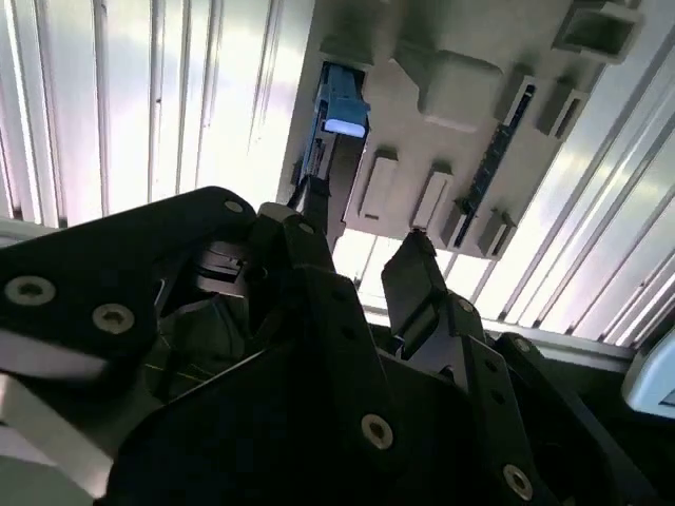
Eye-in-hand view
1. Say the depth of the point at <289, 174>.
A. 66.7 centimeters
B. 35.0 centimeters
B.
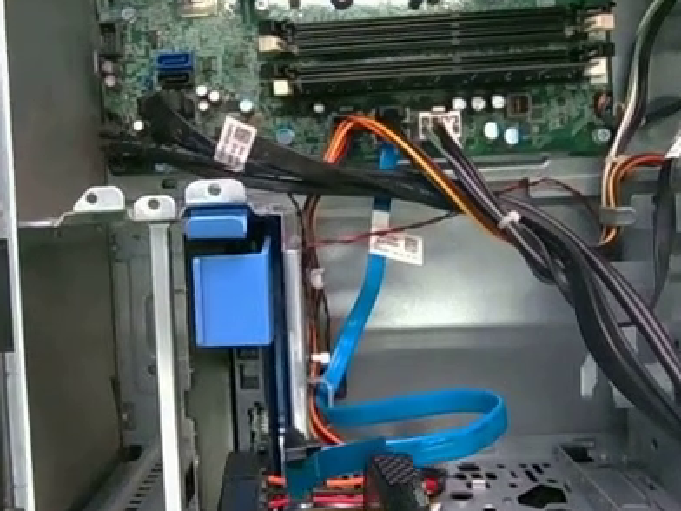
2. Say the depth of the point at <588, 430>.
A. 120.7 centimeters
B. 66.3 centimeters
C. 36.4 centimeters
C.
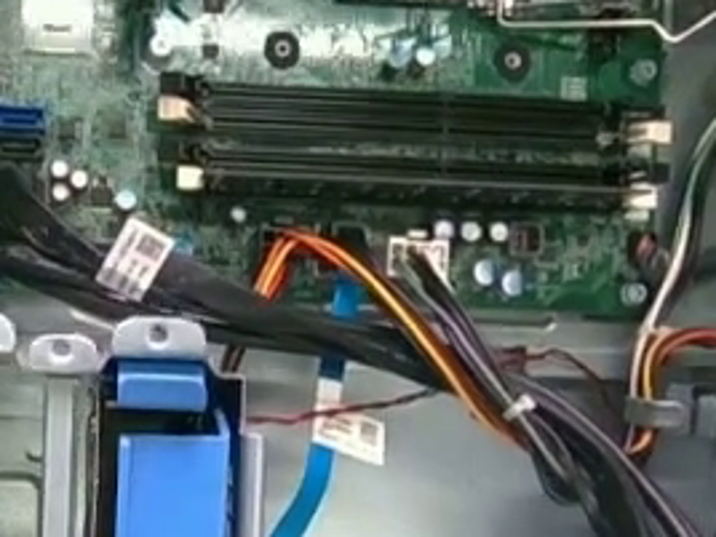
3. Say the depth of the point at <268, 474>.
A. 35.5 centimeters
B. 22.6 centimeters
A.
